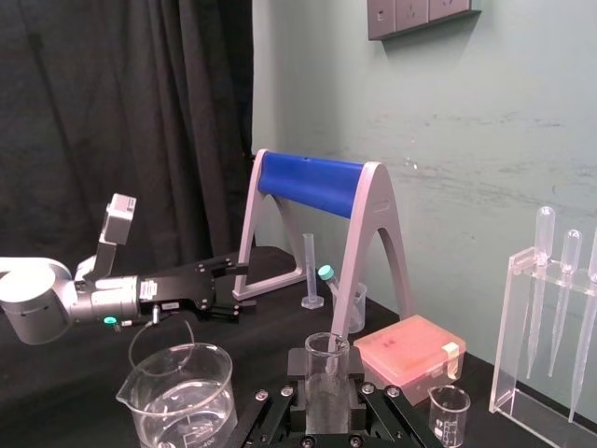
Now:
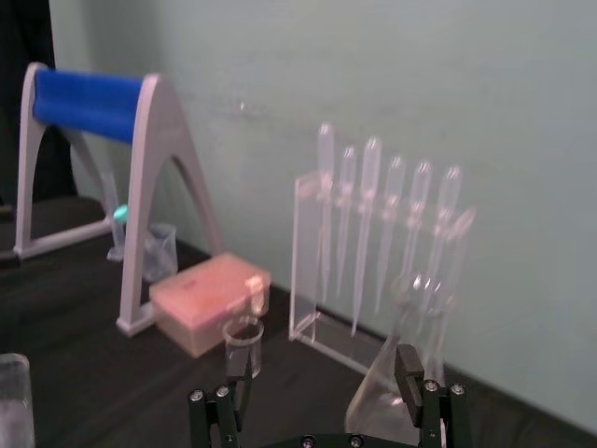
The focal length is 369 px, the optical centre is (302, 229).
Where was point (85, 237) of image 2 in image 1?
[281, 285]
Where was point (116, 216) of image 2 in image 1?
[319, 273]
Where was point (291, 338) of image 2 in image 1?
[492, 411]
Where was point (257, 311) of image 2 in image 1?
[452, 377]
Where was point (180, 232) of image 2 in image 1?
hidden
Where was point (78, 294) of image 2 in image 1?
[285, 337]
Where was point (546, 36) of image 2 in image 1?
out of view
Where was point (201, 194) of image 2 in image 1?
[399, 260]
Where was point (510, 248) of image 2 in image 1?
out of view
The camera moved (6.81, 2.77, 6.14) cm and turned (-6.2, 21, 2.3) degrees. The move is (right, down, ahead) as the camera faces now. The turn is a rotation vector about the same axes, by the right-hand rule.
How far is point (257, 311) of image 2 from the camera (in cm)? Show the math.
Same point in image 1: (452, 377)
Lens distortion: small
Without the rotation = (452, 377) rotated by (6.2, -21, -2.3) degrees = (311, 320)
Shift in x = 311 - 257 = 54 px
Pixels from centre = 311 - 302 = 9 px
Depth = (focal length * move right - pixels from centre * move ahead) / shift = (369 * 6.81 - 9 * 6.14) / 54 = (2512.89 - 55.26) / 54 = 2457.63 / 54 = 45.5 cm
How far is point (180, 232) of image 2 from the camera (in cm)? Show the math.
Same point in image 1: hidden, so can't triangulate
Depth by eye ~ 113.8 cm
